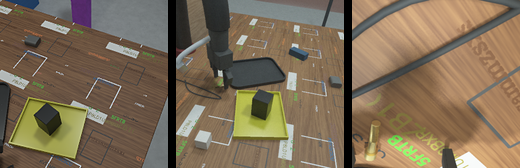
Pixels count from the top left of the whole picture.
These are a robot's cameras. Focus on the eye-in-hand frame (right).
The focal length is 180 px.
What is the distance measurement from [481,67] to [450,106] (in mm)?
31

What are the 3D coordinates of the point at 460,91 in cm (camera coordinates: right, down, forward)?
(1.5, 0.5, 11.3)

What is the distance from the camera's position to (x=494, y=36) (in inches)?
3.85

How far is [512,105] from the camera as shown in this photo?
0.400ft

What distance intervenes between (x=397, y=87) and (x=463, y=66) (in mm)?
41

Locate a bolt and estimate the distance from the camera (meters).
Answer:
[372,141], 0.116 meters

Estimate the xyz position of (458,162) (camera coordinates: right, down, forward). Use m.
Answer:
(0.017, 0.063, 0.146)

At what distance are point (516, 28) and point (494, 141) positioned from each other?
3.22 inches

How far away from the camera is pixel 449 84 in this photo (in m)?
0.11

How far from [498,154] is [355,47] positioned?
12.9 cm

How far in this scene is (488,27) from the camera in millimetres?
91

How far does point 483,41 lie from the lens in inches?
3.88

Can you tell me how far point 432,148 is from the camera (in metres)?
0.14

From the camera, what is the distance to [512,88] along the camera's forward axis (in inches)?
4.55

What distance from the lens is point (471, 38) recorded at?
93 millimetres
